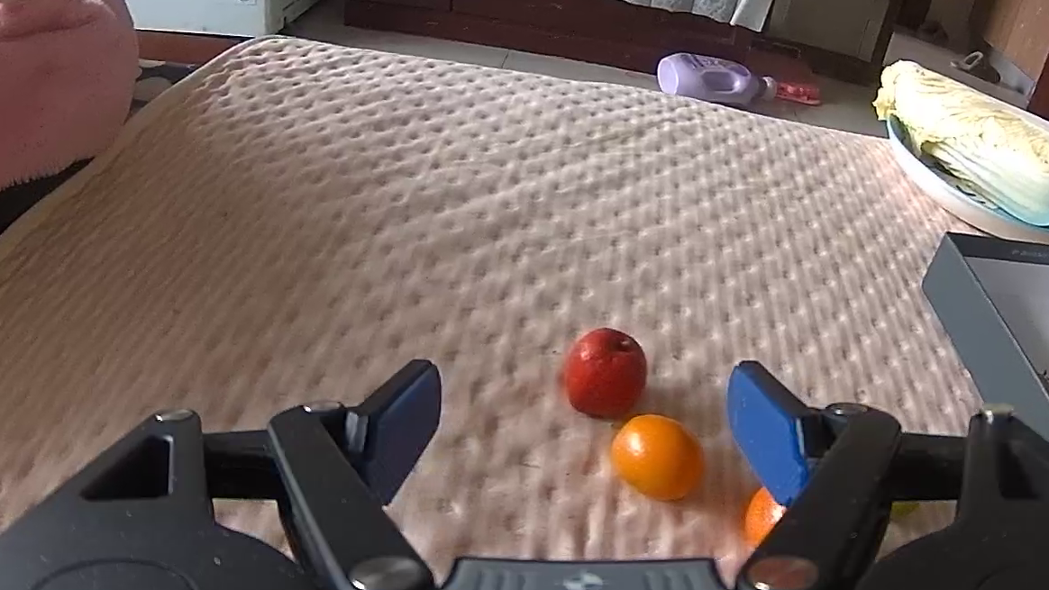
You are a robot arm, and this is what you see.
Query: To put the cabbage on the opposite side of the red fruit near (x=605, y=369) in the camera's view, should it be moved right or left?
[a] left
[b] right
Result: a
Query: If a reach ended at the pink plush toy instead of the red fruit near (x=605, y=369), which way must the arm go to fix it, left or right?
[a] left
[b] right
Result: b
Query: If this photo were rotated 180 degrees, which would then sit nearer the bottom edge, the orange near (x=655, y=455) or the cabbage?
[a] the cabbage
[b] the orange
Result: a
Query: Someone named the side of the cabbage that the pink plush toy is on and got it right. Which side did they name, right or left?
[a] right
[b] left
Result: b
